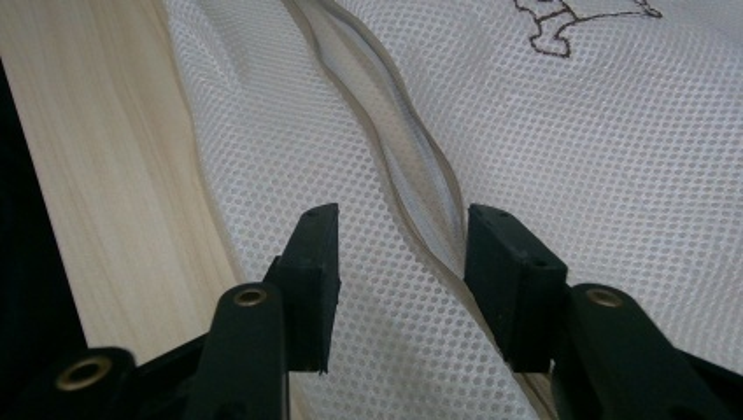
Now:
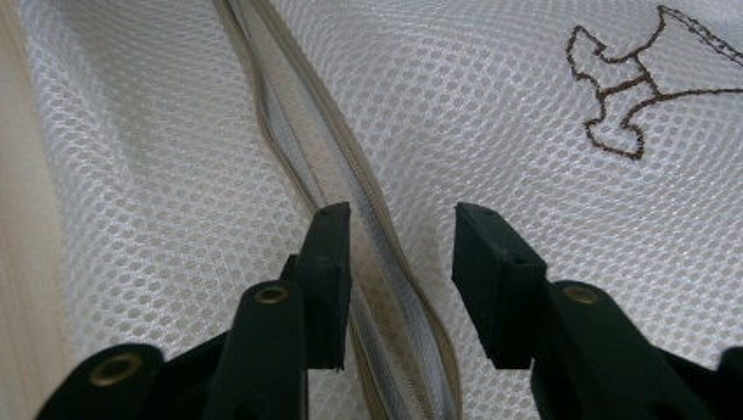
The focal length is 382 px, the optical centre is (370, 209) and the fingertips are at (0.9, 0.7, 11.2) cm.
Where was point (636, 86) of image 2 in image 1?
[561, 14]
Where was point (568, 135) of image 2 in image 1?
[518, 45]
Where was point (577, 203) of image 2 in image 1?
[531, 90]
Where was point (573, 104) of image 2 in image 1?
[519, 25]
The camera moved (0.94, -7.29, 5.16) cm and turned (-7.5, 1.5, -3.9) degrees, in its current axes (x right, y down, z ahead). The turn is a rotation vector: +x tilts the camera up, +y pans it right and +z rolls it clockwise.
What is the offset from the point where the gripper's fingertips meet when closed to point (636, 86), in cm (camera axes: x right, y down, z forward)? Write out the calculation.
In image 1: (561, 14)
Lens distortion: small
Without the rotation = (561, 14) rotated by (7.5, -1.5, 3.9) degrees = (578, -36)
Shift in y = -36 − 86 = -122 px
Pixels from centre = -36 − 209 = -245 px
Depth = (focal length × move down − pixels from centre × move ahead) ÷ shift = (382 × (-7.29) − (-245) × 5.16) ÷ (-122) = (-2784.78 − (-1264.2)) ÷ (-122) = -1520.58 ÷ (-122) = 12.5 cm
Right of the camera = (x − centre x) × depth ÷ focal length = (636 − 370) × 12.5 ÷ 382 = 8.7 cm
Down from the camera = (y − centre y) × depth ÷ focal length = (86 − 209) × 12.5 ÷ 382 = -4.0 cm
Offset = (right, down, depth) − fingertips = (8.7, -4.0, 12.5) − (0.9, 0.7, 11.2) = (7.8, -4.7, 1.3) cm
Would the fingertips close on that exact spot? no
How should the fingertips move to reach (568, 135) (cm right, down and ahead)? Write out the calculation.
In image 1: (518, 45)
Lens distortion: small
Without the rotation = (518, 45) rotated by (7.5, -1.5, 3.9) degrees = (529, -5)
Shift in y = -5 − 135 = -140 px
Pixels from centre = -5 − 209 = -214 px
Depth = (focal length × move down − pixels from centre × move ahead) ÷ shift = (382 × (-7.29) − (-214) × 5.16) ÷ (-140) = (-2784.78 − (-1104.24)) ÷ (-140) = -1680.54 ÷ (-140) = 12.0 cm
Right of the camera = (x − centre x) × depth ÷ focal length = (568 − 370) × 12.0 ÷ 382 = 6.2 cm
Down from the camera = (y − centre y) × depth ÷ focal length = (135 − 209) × 12.0 ÷ 382 = -2.3 cm
Offset = (right, down, depth) − fingertips = (6.2, -2.3, 12.0) − (0.9, 0.7, 11.2) = (5.3, -3.0, 0.8) cm
Would the fingertips close on that exact spot? no
